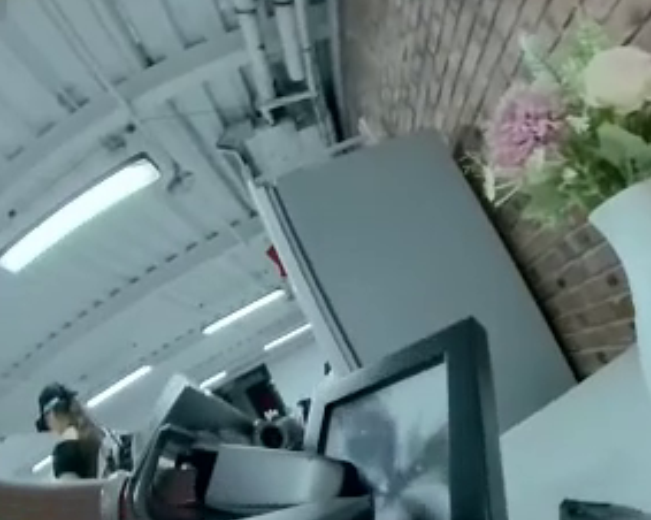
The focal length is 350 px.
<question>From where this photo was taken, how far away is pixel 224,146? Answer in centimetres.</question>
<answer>Approximately 242.6 centimetres.</answer>
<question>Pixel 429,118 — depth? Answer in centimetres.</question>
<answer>Approximately 117.1 centimetres.</answer>
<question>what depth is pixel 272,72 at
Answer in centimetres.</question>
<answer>Approximately 199.1 centimetres.</answer>
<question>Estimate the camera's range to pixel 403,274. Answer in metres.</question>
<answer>Approximately 0.863 metres.</answer>
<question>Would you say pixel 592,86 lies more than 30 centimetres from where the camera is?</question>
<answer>No.</answer>
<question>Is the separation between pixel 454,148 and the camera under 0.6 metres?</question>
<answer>No.</answer>
